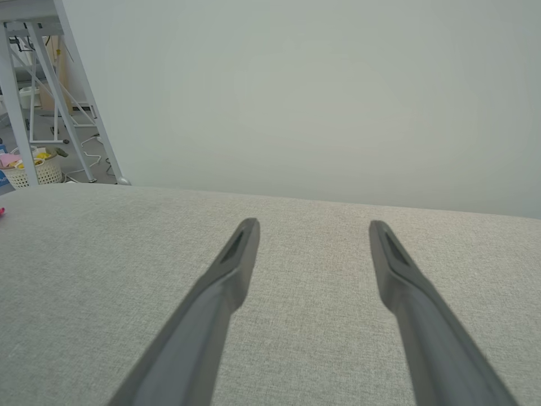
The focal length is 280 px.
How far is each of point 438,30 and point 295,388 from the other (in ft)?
1.865

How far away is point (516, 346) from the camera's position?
20.6 centimetres

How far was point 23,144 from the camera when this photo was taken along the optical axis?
3.672 feet

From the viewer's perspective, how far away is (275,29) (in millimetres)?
531

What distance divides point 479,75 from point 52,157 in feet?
5.631

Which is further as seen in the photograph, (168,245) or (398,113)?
(398,113)

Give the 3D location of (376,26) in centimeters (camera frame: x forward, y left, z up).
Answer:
(47.0, -19.0, 31.8)

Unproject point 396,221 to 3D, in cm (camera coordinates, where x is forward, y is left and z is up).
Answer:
(38.8, -18.6, -2.8)

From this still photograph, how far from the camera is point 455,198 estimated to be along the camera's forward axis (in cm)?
57.2

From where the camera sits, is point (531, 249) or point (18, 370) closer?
point (18, 370)

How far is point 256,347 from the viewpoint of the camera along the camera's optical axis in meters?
0.233

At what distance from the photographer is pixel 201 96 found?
659 mm

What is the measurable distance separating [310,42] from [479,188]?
46.8 centimetres

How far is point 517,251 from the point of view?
31.0cm

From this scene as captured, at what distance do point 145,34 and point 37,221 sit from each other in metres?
0.443

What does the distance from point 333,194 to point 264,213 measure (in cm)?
29.9

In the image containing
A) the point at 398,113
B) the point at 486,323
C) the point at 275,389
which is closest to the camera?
the point at 275,389

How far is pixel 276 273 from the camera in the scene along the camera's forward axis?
30.4 centimetres

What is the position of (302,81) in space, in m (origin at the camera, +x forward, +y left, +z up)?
(0.563, -0.066, 0.251)

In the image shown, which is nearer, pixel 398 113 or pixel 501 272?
pixel 501 272

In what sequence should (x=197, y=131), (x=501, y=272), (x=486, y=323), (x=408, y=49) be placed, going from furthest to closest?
(x=197, y=131) → (x=408, y=49) → (x=501, y=272) → (x=486, y=323)

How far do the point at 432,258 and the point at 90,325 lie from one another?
0.362 meters

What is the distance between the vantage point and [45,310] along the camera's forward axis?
0.289m
